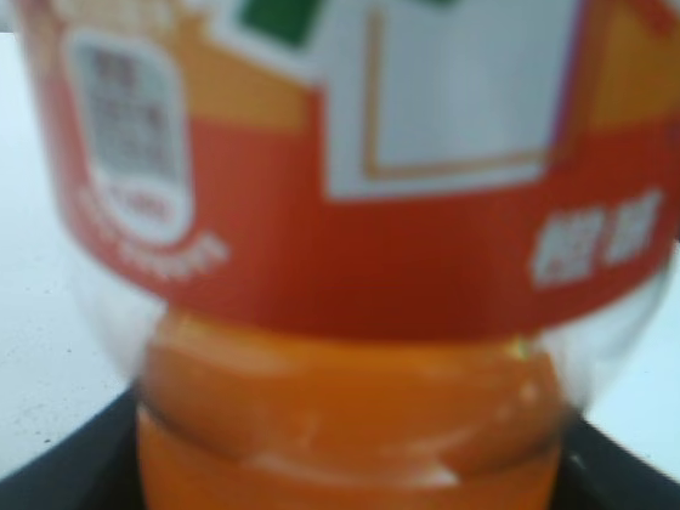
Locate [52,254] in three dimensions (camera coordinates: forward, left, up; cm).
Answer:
(21.8, 10.6, 0.0)

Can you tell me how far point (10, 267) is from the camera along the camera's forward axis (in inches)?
8.28

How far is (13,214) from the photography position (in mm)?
239

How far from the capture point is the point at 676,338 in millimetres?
205

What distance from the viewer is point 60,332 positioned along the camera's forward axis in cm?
18.5

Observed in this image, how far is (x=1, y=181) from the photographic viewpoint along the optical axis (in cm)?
26.0

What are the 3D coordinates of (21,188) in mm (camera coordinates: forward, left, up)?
(256, 138, 29)

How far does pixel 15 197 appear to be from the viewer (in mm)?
250

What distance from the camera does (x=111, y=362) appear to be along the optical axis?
6.90 inches

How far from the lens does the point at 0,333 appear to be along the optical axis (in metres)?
0.183
